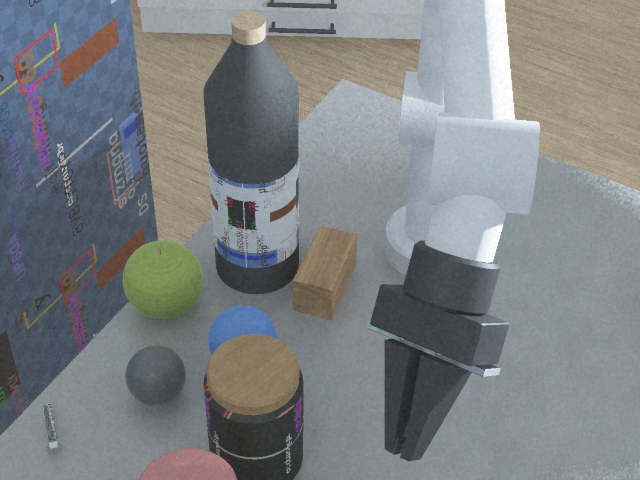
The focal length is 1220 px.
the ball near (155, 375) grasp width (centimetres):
6
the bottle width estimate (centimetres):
9
